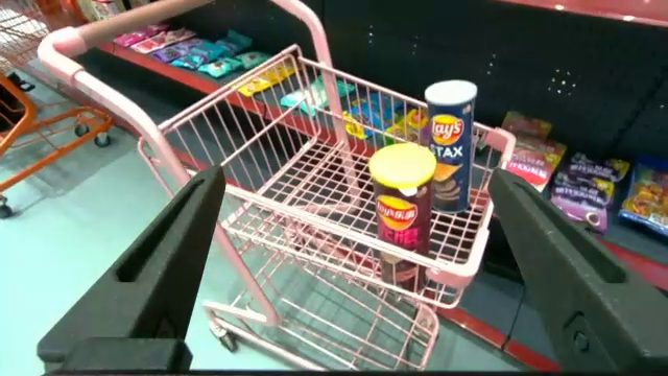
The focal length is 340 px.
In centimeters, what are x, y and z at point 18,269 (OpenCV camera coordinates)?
(-122.4, 29.9, 131.0)

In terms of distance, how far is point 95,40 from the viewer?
1.515 ft

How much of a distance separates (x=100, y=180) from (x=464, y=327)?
171.0 cm

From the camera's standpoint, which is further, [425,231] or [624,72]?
[624,72]

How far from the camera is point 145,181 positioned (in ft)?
5.321

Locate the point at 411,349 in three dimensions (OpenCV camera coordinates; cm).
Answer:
(22.7, 46.1, 100.1)

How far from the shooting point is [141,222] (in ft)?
4.732

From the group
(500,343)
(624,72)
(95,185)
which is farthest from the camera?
(95,185)

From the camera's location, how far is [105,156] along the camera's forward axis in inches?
69.40

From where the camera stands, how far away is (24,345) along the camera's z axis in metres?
1.110

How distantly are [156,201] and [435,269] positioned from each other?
147.8 cm

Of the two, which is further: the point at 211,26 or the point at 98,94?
the point at 211,26

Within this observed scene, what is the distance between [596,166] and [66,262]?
1783 mm

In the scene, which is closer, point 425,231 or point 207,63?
point 425,231

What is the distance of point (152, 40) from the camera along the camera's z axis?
4.639 ft

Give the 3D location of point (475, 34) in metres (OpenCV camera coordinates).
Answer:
(0.353, -0.395, 0.851)

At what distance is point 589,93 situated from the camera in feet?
2.590

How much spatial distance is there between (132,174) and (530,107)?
1690 mm

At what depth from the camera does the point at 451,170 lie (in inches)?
20.69

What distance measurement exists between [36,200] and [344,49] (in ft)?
5.177

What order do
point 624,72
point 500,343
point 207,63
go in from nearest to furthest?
point 624,72 → point 500,343 → point 207,63

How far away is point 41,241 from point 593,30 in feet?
6.463

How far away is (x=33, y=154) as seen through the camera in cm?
183.7
